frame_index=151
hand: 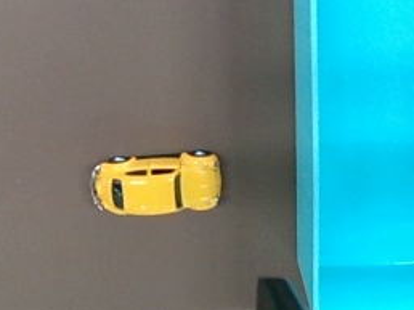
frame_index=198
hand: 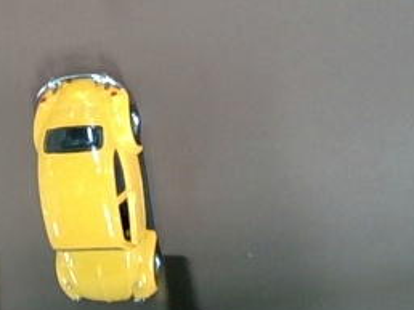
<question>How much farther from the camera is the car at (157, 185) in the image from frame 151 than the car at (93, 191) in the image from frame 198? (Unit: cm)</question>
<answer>24 centimeters</answer>
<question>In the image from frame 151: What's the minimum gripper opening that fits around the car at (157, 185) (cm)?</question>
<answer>5 centimeters</answer>
